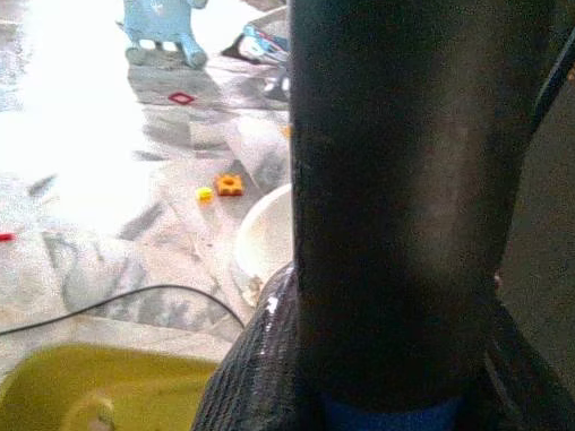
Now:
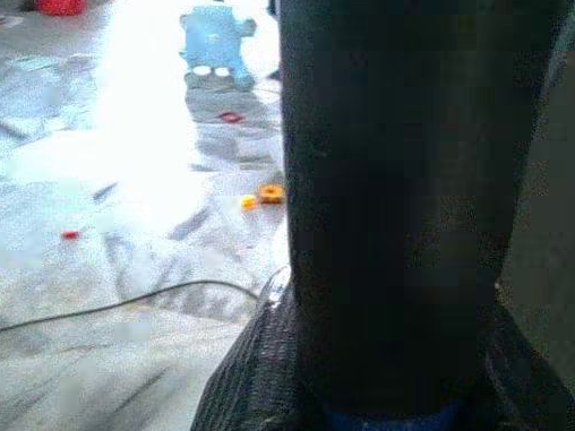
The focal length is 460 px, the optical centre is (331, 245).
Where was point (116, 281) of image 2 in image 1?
[60, 289]
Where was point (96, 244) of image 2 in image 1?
[35, 247]
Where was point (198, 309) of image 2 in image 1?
[155, 318]
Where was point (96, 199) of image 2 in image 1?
[33, 194]
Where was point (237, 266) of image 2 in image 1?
[196, 267]
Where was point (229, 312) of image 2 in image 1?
[189, 320]
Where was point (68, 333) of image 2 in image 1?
[6, 353]
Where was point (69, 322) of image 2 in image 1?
[7, 341]
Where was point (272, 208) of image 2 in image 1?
[231, 201]
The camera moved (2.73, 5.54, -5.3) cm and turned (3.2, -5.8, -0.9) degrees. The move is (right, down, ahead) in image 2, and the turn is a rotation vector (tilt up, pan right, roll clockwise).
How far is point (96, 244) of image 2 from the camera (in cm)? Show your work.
Same point in image 1: (35, 247)
Lens distortion: small
Corrected for the turn = (35, 247) rotated by (-3.2, 5.8, 0.9) degrees = (96, 268)
Parallax in y = 268 - 244 = 24 px
Pixels from centre = 268 - 245 = 23 px
Depth = (focal length * move down - pixels from centre * move ahead) / parallax = (460 * 5.54 - 23 * (-5.3)) / 24 = (2548.4 - (-121.9)) / 24 = 2670.3 / 24 = 111.3 cm
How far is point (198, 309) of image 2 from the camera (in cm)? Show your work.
Same point in image 1: (155, 318)
Lens distortion: small
Corrected for the turn = (155, 318) rotated by (-3.2, 5.8, 0.9) degrees = (204, 339)
Parallax in y = 339 - 309 = 30 px
Pixels from centre = 339 - 245 = 94 px
Depth = (focal length * move down - pixels from centre * move ahead) / parallax = (460 * 5.54 - 94 * (-5.3)) / 30 = (2548.4 - (-498.2)) / 30 = 3046.6 / 30 = 101.6 cm
